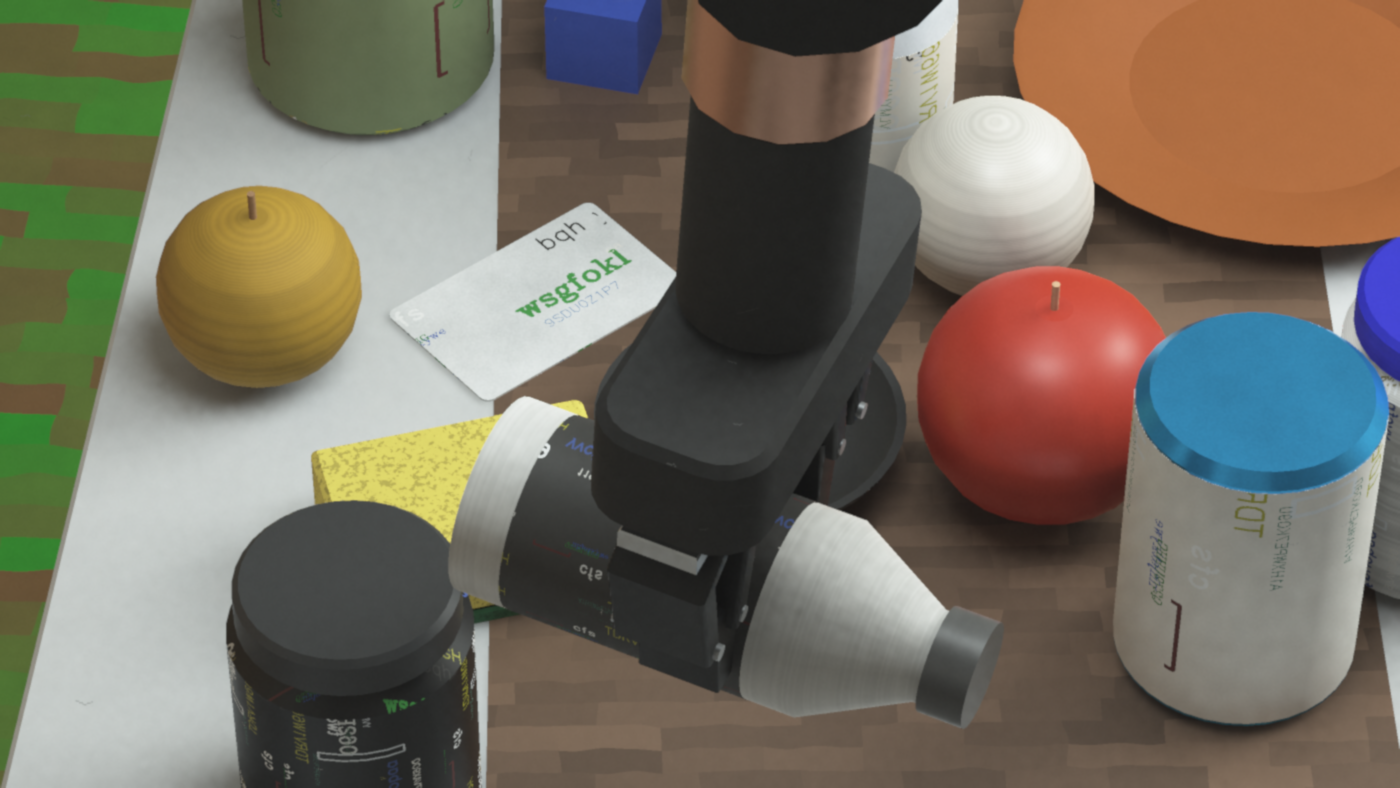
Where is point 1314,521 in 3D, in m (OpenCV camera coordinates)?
(0.178, 0.037, 1.376)

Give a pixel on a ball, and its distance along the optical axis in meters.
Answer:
(996, 191), 1.524 meters

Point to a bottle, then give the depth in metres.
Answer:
(801, 600), 1.244 metres

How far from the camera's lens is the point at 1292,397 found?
1385mm

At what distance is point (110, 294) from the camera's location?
9.241ft

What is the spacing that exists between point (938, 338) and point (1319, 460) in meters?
0.15

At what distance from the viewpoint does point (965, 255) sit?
60.34 inches

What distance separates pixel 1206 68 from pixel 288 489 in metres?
0.36

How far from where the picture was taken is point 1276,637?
1.41m

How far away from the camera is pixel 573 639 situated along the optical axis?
1465 millimetres

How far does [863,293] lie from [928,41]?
35.6 centimetres

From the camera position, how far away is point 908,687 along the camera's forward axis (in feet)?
4.12

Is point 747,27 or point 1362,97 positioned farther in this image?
point 1362,97

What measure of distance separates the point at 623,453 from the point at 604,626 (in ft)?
0.37

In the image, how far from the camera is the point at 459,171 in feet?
5.30

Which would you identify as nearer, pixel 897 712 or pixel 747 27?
pixel 747 27

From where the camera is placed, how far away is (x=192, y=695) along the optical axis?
4.755 feet

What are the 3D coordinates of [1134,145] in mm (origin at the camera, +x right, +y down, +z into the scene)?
(147, -84, 1613)

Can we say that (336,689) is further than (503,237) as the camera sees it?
No
